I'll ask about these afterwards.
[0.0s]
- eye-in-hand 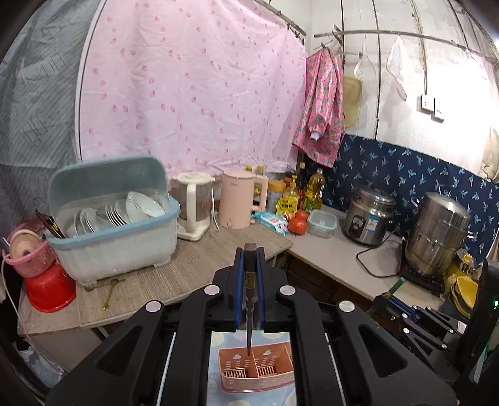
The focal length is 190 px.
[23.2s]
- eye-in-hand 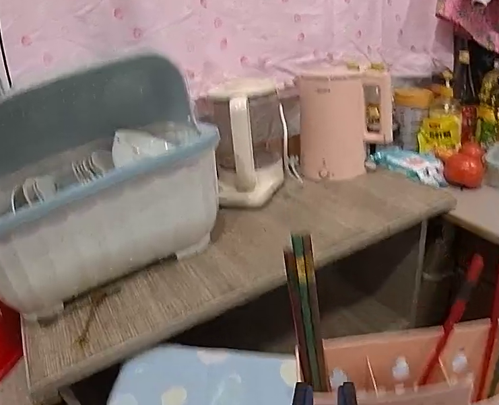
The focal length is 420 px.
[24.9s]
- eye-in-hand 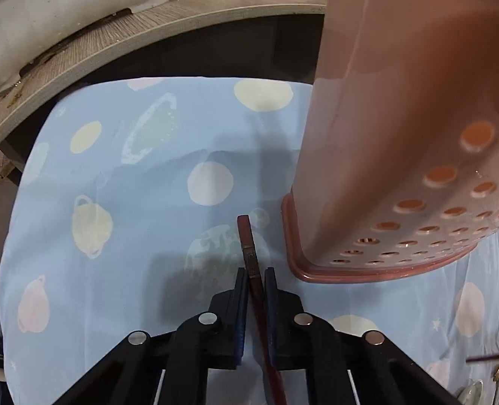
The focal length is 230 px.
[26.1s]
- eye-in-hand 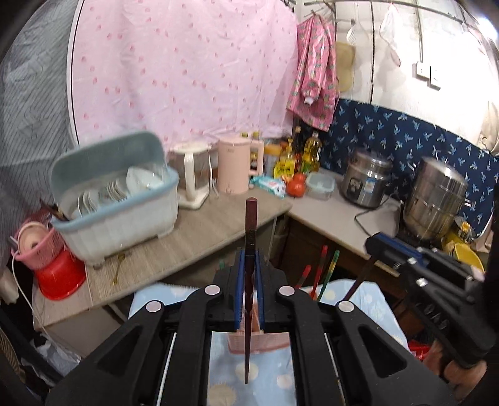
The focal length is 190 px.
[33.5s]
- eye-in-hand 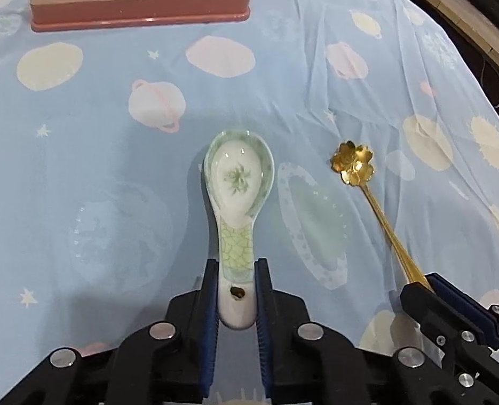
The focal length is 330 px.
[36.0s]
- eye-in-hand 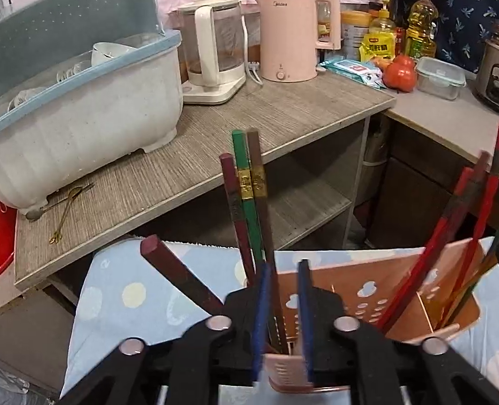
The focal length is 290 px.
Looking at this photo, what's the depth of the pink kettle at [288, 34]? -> It's roughly 0.576 meters from the lens.
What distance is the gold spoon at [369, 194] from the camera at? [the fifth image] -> Roughly 0.192 meters.
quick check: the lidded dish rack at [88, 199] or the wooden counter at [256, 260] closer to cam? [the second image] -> The lidded dish rack, it seems.
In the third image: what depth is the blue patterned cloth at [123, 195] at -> Its depth is about 0.140 meters.
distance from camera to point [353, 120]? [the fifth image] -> 0.219 meters from the camera.
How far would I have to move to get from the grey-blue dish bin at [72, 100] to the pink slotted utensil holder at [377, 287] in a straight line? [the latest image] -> roughly 0.421 meters
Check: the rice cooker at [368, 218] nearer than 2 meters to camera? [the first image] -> yes
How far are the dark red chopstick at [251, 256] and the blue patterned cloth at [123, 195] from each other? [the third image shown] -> Somewhere around 0.093 meters.
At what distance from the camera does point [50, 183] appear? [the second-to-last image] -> It's about 0.148 meters away.
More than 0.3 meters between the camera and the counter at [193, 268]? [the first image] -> yes
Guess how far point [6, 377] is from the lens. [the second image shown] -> Approximately 0.563 meters.
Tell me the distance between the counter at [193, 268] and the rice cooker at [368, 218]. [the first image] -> About 0.770 meters, straight-line.
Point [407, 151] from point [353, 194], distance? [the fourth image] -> My estimate is 0.446 meters.
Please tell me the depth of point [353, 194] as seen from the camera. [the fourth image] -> Roughly 0.843 meters from the viewpoint.
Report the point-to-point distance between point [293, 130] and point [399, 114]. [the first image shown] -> Straight line: 0.721 meters.
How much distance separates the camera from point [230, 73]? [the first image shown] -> 0.702 meters, roughly.
